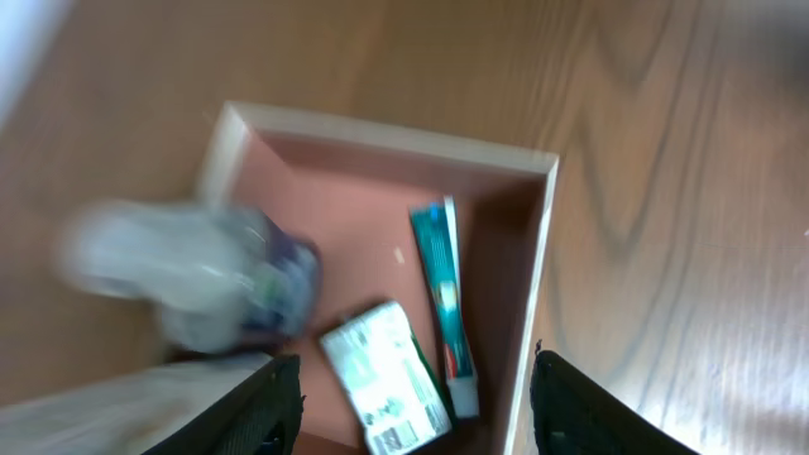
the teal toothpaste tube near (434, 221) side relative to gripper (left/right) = right
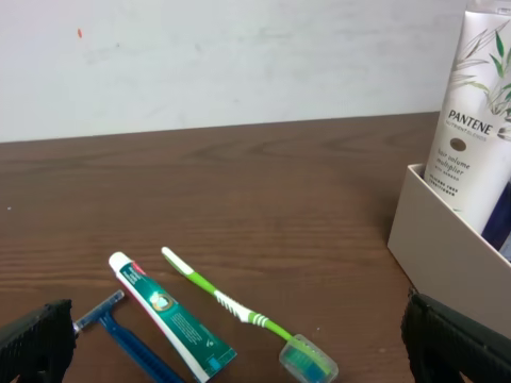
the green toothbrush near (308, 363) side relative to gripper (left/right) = right
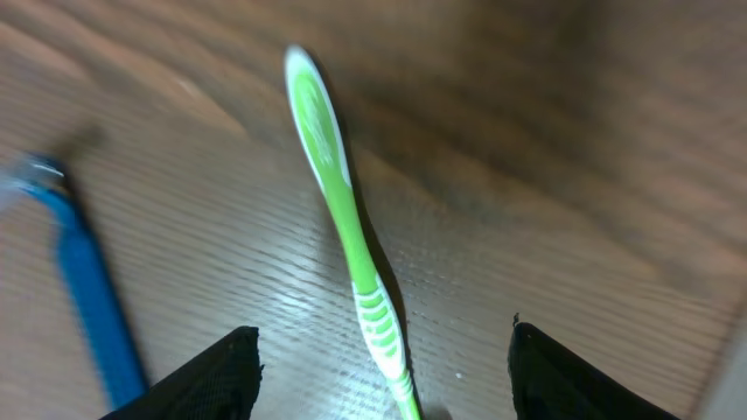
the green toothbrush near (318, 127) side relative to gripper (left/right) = left
